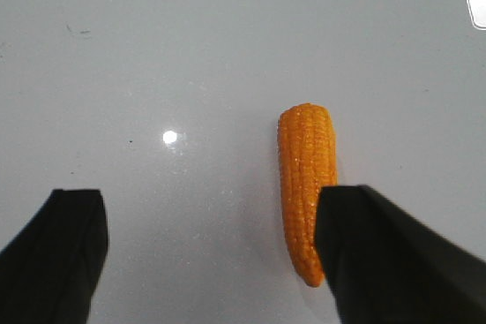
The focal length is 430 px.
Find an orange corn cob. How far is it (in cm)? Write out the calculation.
Position in the image: (307, 184)
Opposite edges: (304, 103), (315, 287)
Size in the image = sqrt((315 - 304)^2 + (287 - 103)^2) = 184 px
Actual size: about 13.5 cm
Depth = focal length * actual size / size in the image = 430 * 13.5 / 184 = 31.5 cm
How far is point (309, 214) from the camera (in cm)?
30.0
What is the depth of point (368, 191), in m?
0.104
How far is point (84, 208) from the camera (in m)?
0.101
